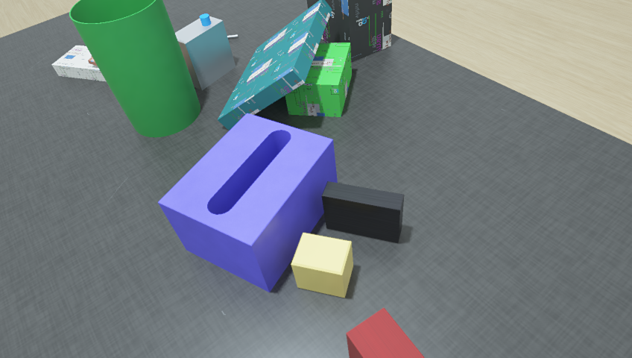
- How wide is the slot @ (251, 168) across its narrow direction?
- 2 centimeters
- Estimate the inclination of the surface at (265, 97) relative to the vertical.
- 0 deg
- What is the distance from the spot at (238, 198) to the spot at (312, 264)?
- 10 centimeters
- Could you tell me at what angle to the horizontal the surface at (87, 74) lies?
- 90 deg
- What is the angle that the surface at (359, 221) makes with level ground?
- 90 deg
